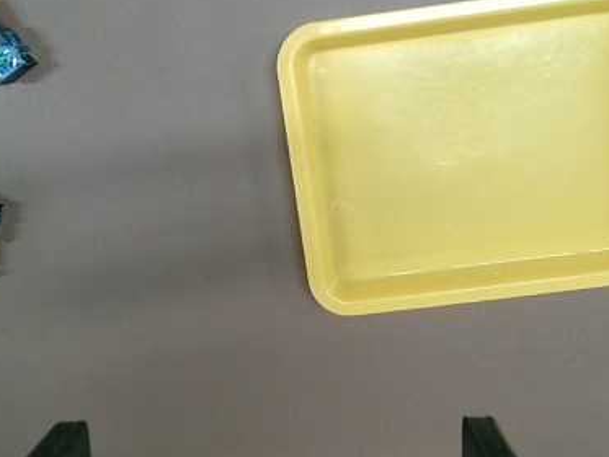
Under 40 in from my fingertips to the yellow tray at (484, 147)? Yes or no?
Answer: Yes.
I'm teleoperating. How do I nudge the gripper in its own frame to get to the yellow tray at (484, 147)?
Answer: Right: 6.4 in / up: 2.3 in / forward: 16.3 in.
